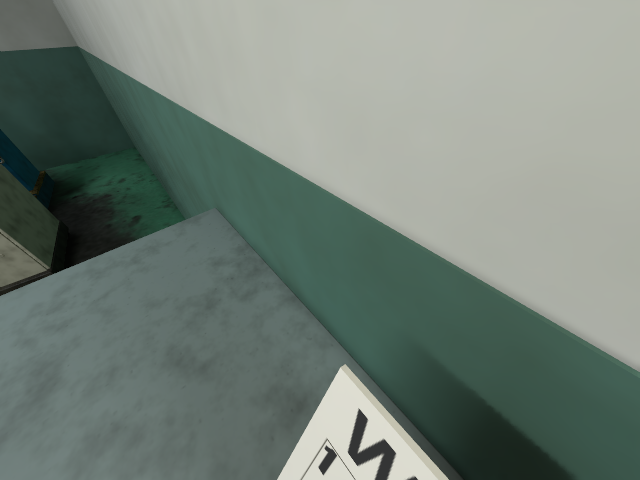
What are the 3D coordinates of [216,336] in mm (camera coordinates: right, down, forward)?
(-164, 153, 371)

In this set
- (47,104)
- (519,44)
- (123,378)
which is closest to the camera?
(519,44)

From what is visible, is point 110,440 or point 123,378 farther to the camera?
point 123,378

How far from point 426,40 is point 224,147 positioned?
1.056ft

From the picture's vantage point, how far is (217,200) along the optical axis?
0.58 m

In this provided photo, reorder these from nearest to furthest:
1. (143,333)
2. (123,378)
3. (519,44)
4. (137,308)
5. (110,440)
(519,44)
(110,440)
(123,378)
(143,333)
(137,308)

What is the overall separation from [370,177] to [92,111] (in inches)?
165.67

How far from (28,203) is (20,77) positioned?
6.589ft

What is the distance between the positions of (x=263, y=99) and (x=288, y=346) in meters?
0.32

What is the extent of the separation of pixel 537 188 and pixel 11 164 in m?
3.50

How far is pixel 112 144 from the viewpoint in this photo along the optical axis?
3.14 m

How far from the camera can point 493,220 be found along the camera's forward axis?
0.11m

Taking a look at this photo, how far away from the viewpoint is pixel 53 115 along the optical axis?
269.5 cm

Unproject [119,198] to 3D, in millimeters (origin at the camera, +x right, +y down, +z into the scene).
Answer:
(-1975, -409, 2310)

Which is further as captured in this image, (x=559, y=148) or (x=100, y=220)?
(x=100, y=220)

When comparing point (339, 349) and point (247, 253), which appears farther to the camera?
point (247, 253)

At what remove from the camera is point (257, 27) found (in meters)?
0.18

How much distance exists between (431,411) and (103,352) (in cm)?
46.0

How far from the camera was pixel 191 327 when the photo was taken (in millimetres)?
383

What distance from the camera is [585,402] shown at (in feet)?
0.38

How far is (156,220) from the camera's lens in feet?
6.64

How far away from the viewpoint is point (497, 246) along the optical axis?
0.12m

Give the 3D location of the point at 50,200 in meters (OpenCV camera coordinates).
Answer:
(-2.675, -0.392, 2.327)
